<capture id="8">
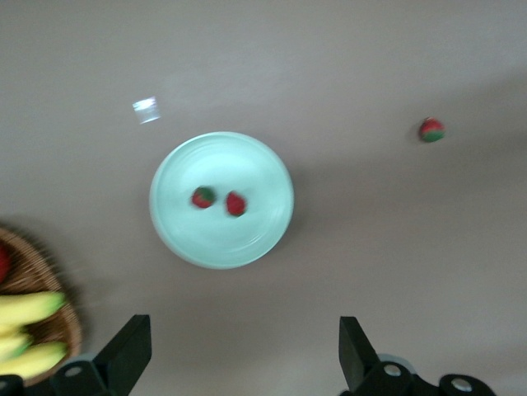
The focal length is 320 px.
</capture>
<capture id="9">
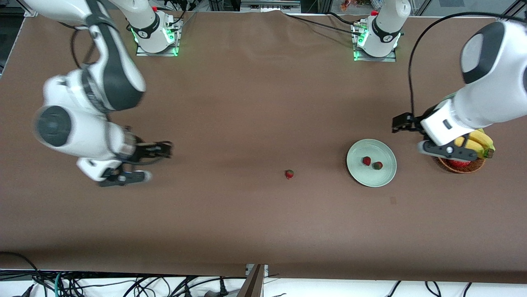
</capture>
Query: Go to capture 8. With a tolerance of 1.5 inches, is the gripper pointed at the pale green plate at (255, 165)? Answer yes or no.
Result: No.
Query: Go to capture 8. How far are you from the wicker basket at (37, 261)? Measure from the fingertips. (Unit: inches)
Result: Approximately 16.1 inches.
